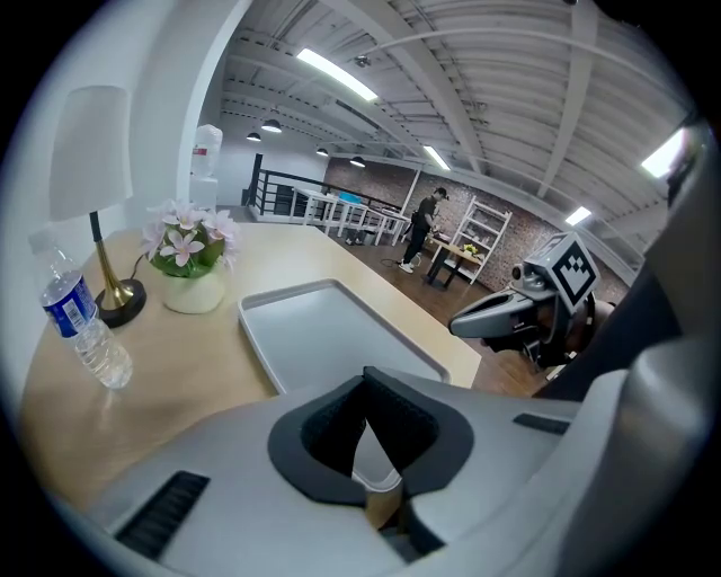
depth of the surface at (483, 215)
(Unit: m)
3.84 m

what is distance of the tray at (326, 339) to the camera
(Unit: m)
0.31 m

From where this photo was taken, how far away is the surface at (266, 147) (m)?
3.83 m

